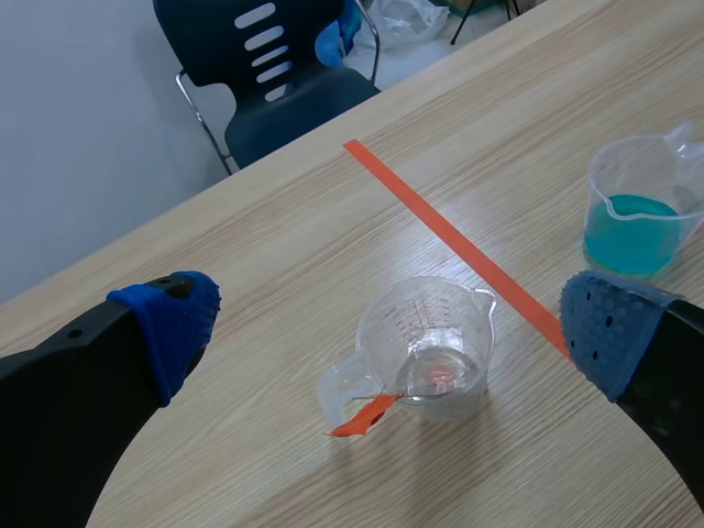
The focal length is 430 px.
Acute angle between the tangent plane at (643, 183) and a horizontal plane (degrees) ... 88 deg
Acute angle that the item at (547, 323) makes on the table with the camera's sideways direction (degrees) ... 59 deg
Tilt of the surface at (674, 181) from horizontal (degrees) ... 85 deg
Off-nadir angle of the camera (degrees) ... 39 deg
